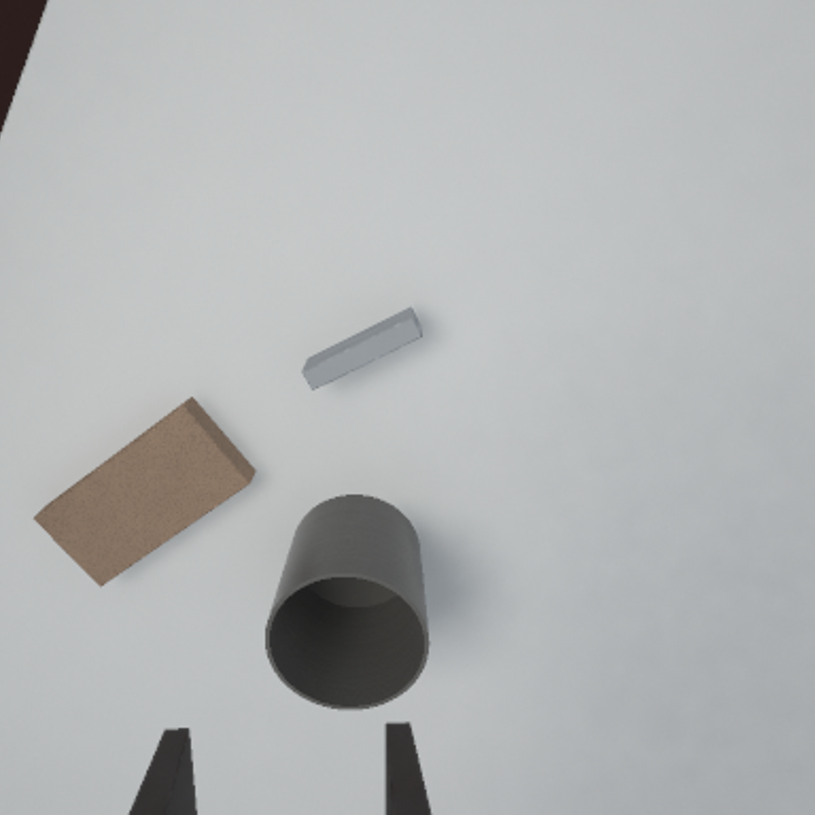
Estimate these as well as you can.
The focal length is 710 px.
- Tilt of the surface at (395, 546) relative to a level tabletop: 89 degrees
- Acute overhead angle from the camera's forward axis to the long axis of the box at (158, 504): 57 degrees
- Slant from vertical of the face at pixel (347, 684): 1 degree
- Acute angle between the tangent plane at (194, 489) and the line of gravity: 90 degrees
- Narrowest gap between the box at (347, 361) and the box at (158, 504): 67 mm
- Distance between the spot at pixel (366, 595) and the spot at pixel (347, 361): 163 mm
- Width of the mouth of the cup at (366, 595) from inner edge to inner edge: 79 mm
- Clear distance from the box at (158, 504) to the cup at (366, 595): 41 mm
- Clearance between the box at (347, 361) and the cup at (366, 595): 76 mm
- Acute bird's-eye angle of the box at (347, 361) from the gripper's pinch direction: 28 degrees
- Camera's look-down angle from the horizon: 71 degrees
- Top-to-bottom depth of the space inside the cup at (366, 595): 86 mm
